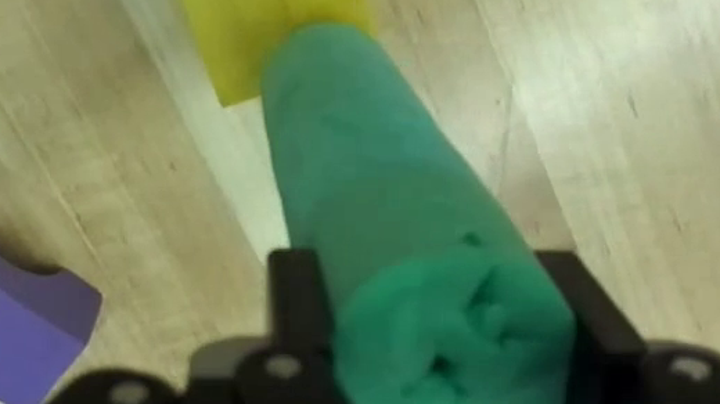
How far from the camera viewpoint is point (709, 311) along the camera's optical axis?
0.390 metres

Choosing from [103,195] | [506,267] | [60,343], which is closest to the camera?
[506,267]

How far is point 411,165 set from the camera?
0.562 feet

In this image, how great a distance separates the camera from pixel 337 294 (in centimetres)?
14.5

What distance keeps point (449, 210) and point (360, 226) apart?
0.044 ft

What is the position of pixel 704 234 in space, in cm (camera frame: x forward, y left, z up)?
(37.8, -12.1, -1.2)

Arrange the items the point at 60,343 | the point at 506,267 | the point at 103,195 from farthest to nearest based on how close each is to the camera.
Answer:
the point at 103,195, the point at 60,343, the point at 506,267

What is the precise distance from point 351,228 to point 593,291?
0.121 feet

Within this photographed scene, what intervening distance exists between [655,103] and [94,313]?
0.208 m

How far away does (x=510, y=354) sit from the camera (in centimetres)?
14.6

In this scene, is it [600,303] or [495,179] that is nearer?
[600,303]

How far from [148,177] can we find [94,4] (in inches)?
2.49

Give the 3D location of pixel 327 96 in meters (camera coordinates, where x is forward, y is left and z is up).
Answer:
(0.216, 0.007, 0.022)

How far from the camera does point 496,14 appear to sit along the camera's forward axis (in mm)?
343

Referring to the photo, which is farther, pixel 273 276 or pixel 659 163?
pixel 659 163

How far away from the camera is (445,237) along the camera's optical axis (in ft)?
0.475

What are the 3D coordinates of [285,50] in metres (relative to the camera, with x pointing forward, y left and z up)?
(0.267, 0.020, 0.040)

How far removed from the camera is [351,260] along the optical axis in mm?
148

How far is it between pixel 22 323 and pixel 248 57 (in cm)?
12.1

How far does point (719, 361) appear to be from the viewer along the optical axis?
0.133m

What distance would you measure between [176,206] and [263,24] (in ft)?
0.320

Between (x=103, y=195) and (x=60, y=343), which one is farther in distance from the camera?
(x=103, y=195)

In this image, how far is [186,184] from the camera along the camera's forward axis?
14.05 inches
